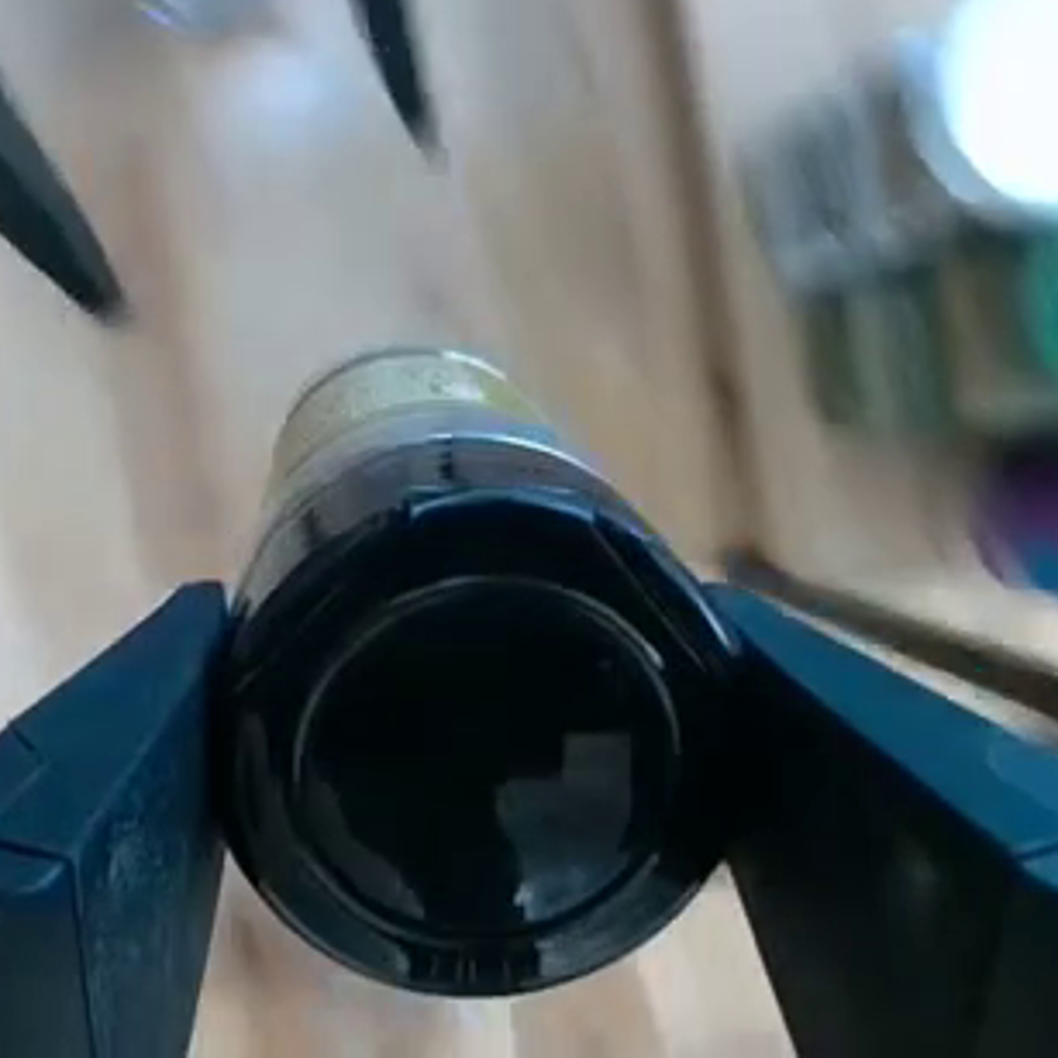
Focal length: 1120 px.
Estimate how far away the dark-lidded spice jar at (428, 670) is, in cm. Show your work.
Physical size ≈ 4.0 cm
Edges: (233, 647), (733, 707)
Size in pixels = √((733 - 233)² + (707 - 647)²) = 504 px
Distance = focal length · physical size / size in pixels = 1120 · 4.0 / 504 = 8.9 cm
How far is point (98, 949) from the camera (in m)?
0.064
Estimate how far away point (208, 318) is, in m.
0.363
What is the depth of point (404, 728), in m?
0.090
